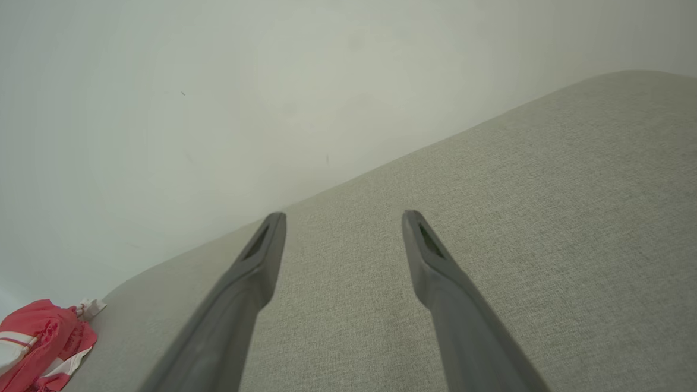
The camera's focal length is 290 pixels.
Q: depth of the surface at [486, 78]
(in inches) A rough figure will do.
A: 21 inches
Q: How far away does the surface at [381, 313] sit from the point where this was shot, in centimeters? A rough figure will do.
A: 23 centimeters
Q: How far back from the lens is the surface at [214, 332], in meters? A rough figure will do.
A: 0.07 meters
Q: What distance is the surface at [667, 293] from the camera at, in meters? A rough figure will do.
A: 0.15 meters
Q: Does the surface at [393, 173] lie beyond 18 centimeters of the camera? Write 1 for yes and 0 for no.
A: 1
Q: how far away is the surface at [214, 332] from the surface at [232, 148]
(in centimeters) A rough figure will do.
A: 61 centimeters
